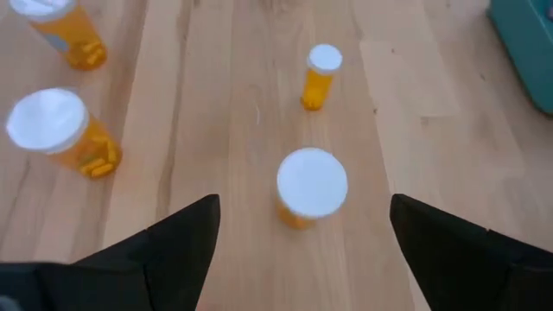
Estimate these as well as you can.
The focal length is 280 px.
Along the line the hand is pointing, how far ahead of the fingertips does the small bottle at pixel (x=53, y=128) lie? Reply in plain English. Estimated 74mm.
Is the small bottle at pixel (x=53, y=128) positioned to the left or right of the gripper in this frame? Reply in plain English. Left!
